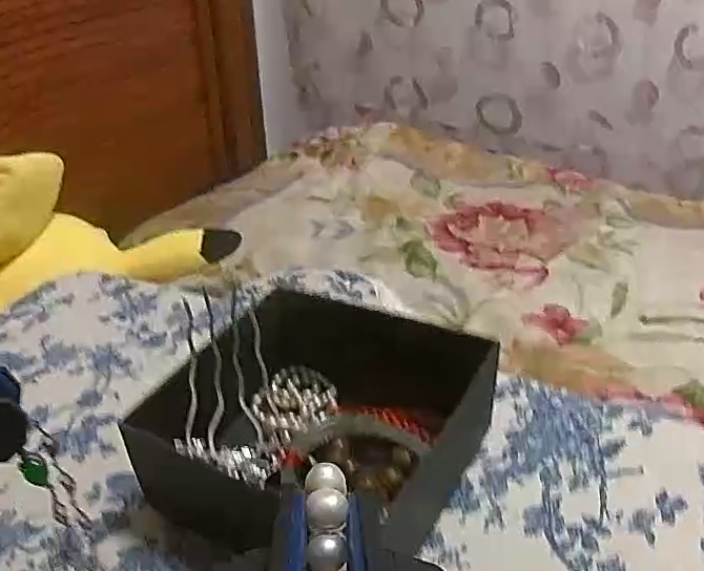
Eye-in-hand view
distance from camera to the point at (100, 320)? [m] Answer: Approximately 0.446 meters.
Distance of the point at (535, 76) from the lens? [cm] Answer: The depth is 197.5 centimeters.
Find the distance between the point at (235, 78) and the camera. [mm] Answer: It's about 1597 millimeters away.
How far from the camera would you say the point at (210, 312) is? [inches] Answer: Depth: 17.2 inches.
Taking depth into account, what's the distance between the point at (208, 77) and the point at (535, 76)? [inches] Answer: Estimated: 43.8 inches.
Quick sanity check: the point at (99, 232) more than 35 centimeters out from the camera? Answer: Yes
